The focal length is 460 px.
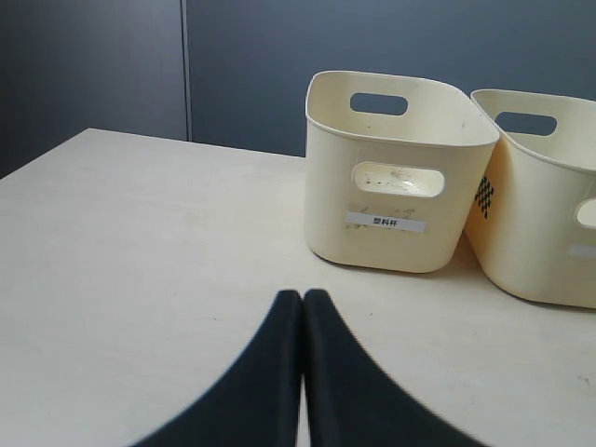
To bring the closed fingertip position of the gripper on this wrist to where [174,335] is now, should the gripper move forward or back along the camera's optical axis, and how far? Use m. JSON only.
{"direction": "forward", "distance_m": 0.259}

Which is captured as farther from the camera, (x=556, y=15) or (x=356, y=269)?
(x=556, y=15)

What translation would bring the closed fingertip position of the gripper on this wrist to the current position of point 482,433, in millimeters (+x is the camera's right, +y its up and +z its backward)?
(129, -129, -204)

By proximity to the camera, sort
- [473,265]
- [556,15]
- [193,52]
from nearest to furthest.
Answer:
[473,265], [556,15], [193,52]

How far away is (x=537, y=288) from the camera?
44.8 centimetres

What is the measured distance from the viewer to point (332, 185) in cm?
44.3

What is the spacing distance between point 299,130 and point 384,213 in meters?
0.642

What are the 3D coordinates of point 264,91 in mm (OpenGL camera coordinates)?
(-72, 247, -1021)

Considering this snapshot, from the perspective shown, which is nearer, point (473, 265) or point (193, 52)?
point (473, 265)

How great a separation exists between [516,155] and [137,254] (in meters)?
0.384

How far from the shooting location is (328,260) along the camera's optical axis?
0.492 m

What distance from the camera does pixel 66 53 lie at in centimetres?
99.7

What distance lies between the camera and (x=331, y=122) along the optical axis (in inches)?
24.70

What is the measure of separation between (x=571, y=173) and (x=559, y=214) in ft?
0.135

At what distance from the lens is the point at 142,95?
103.6 centimetres

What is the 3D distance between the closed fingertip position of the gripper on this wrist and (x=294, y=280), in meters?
0.342

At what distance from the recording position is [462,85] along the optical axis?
0.954m

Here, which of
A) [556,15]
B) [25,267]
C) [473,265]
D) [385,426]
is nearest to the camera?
[385,426]

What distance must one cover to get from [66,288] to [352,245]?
0.272 metres

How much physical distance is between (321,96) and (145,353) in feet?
1.258

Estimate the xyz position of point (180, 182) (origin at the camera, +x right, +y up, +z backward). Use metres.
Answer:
(-0.157, 0.027, -0.622)

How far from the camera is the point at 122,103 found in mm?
1043

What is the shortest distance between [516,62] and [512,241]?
1.973 feet

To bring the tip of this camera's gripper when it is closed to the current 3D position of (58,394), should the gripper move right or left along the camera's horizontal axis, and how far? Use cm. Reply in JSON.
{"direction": "left", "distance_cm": 16.8}

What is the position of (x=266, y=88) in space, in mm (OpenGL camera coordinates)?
(-65, 255, -1017)

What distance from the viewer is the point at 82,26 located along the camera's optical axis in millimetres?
972

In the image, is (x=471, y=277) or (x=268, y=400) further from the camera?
(x=471, y=277)
